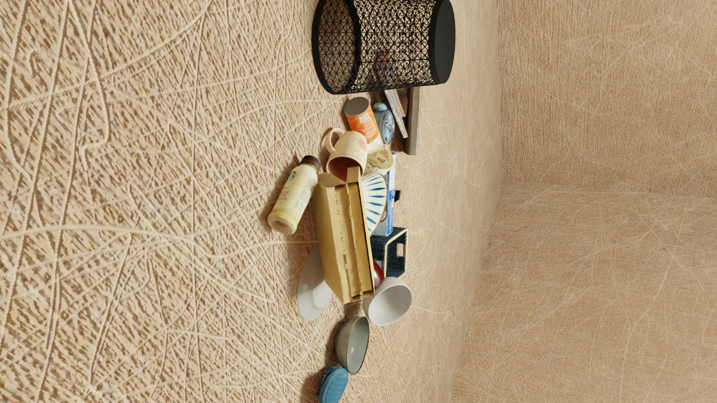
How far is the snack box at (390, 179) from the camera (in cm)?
140.3
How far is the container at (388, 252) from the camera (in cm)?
146.1
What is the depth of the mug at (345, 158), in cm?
114.1
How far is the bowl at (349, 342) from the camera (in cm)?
130.1
